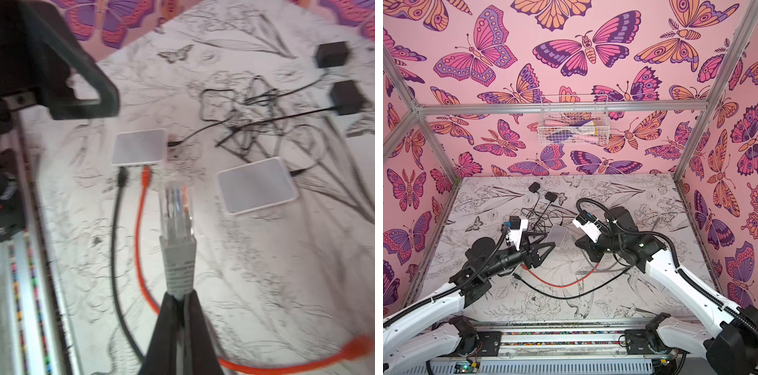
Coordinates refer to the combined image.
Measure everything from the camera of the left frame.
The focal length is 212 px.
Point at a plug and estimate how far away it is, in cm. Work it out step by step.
Location: (176, 208)
Edge pixels: (160, 243), (195, 238)
Apparent span = sqrt((195 - 160)^2 + (243 - 238)^2) = 35 px
True span ≈ 1.3 cm
Depth = focal length * true span / apparent span = 212 * 1.3 / 35 = 7.9 cm
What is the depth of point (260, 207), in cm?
29.7
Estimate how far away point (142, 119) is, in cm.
44.2
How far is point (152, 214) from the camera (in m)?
0.344
